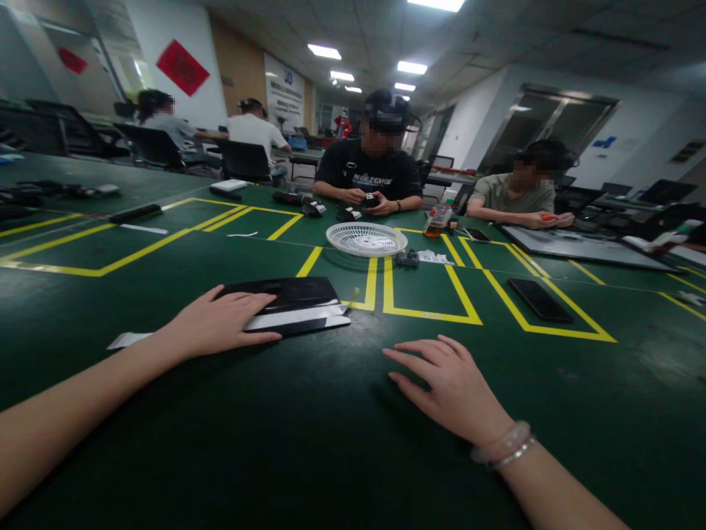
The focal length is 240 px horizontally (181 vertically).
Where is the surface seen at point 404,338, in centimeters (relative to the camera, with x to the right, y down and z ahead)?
(8.6, 16.2, 38.5)

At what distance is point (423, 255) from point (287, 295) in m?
0.410

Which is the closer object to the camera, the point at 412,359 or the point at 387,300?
the point at 412,359

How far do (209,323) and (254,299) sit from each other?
0.295 feet

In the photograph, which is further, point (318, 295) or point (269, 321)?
point (318, 295)

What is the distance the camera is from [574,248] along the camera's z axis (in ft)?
2.770

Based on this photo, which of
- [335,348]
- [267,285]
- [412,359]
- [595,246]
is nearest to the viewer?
[412,359]

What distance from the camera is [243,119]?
214.3cm

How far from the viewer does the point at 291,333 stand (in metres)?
0.374

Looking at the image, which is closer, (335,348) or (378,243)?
(335,348)

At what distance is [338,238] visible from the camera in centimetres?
64.7

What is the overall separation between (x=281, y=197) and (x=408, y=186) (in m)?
0.620

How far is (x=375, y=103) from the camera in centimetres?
87.6

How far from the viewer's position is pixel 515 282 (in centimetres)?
58.4

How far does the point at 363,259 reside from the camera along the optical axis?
24.21 inches

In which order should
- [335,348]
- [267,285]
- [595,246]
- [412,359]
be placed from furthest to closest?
[595,246] > [267,285] > [335,348] > [412,359]

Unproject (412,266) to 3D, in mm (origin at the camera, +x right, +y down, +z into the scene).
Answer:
(156, 5, 609)

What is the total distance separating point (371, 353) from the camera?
35.3 cm

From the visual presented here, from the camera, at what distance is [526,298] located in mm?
524

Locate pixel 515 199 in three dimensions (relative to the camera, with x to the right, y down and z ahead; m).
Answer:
(0.906, -0.481, 1.257)

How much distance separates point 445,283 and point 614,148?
648.3cm

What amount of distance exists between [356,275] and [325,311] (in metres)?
0.157

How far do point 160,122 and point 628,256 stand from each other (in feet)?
11.173
